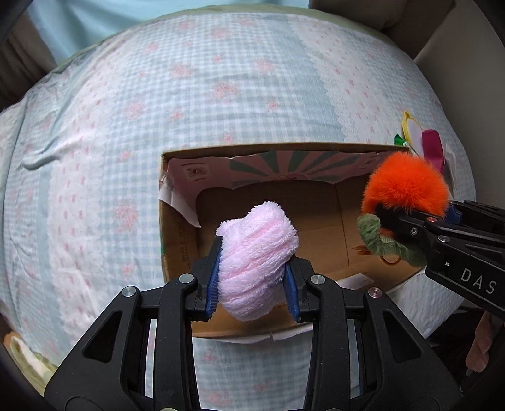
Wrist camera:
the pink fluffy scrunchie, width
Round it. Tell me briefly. It's about 3 cm across.
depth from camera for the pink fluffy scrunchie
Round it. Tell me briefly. It's about 9 cm away.
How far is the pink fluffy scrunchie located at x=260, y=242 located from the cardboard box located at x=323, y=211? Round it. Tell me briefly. Straight line: 20 cm.
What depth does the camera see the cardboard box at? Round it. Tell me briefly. It's about 27 cm away.
